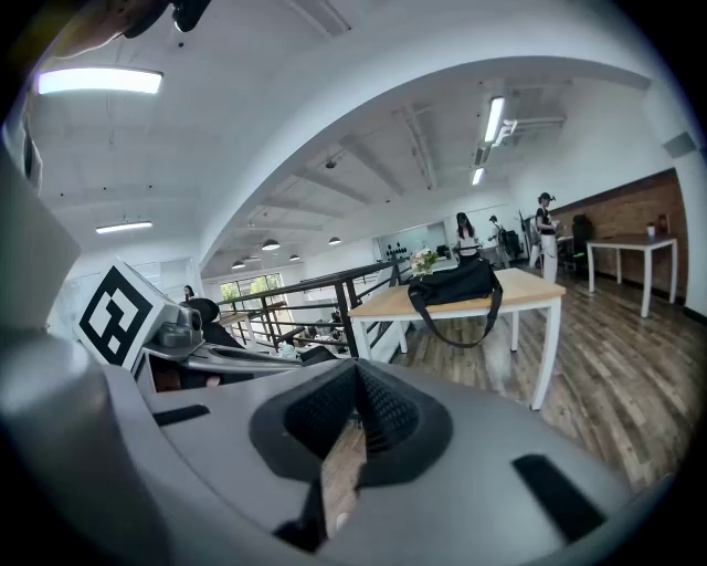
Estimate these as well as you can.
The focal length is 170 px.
Q1. Is pixel x=305, y=265 in front of the bag near x=452, y=284, as seen from the camera? (Y/N)
A1. N

Q2. Is pixel x=413, y=164 in front of pixel x=261, y=219, as seen from the camera? (Y/N)
A2. Y

Q3. Is pixel x=348, y=289 in front of pixel x=454, y=149, as seen from the camera? (Y/N)
A3. Y

Q4. Is pixel x=453, y=349 in front of pixel x=345, y=226, as seen from the camera? (Y/N)
A4. Y

Q5. Not the pixel distance, the real one: how far is pixel x=345, y=226 from the bag near x=452, y=284 (m)?
A5. ~6.08 metres

Q6. Report the point-to-point distance between pixel x=261, y=219 and pixel x=413, y=164. [m]
A6. ~4.82 metres

